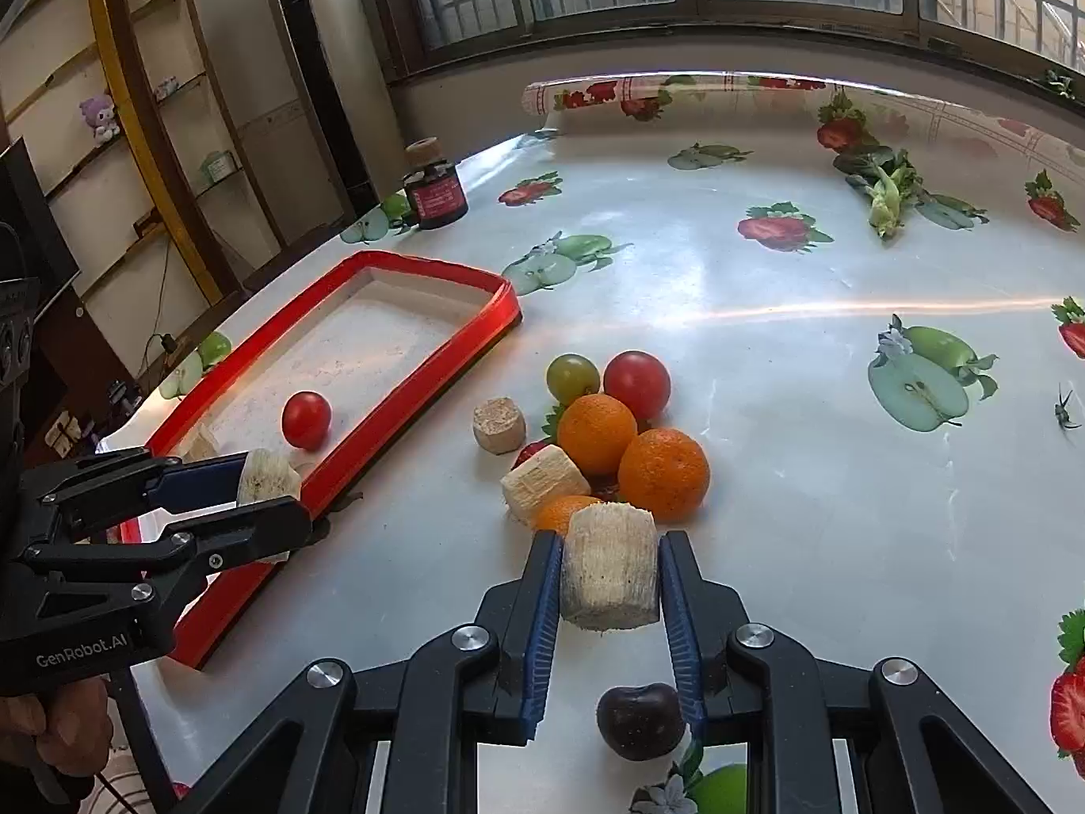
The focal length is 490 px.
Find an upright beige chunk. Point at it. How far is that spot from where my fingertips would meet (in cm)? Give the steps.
Where the fingertips would meet: at (611, 553), depth: about 12.9 cm
Upright beige chunk: at (609, 567), depth: about 11.0 cm
Forward = object depth - fingertip depth = 11.0 - 12.9 = -1.9 cm
Right of the fingertips: about -0.1 cm
Down from the fingertips: about -0.2 cm
Straight-line distance = sqrt(forward^2 + right^2 + down^2) = sqrt((-1.9)^2 + (-0.1)^2 + (-0.2)^2) = 1.9 cm
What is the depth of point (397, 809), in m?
0.039
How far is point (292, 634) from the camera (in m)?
0.180
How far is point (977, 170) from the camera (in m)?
0.380
